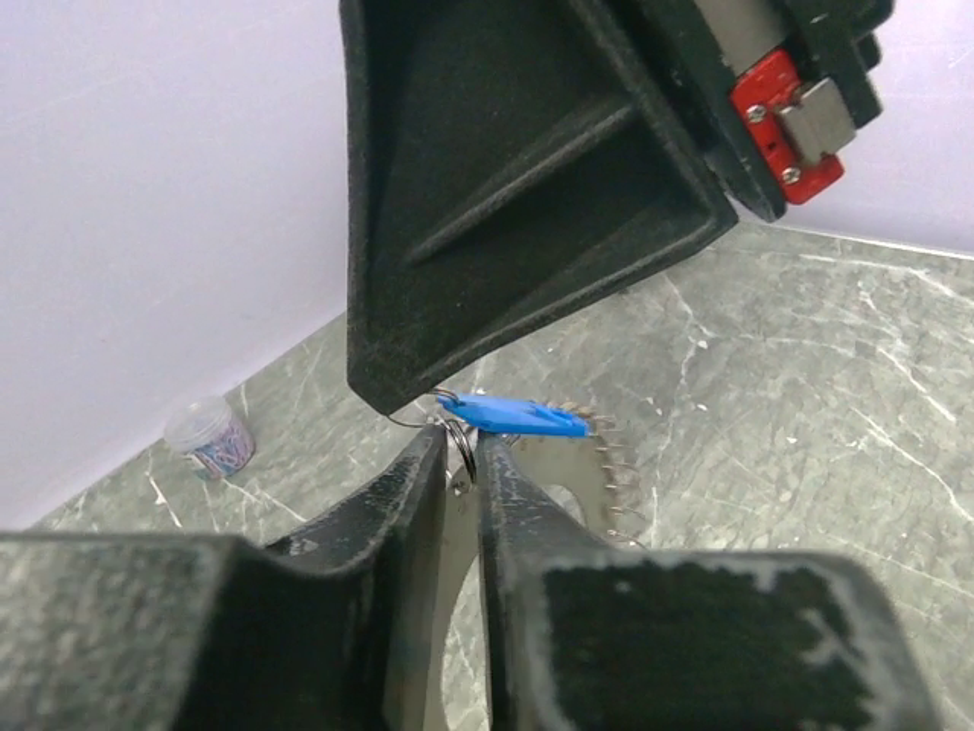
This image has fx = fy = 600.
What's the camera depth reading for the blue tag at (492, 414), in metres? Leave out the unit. 0.146
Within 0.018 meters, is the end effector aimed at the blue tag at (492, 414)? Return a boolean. True
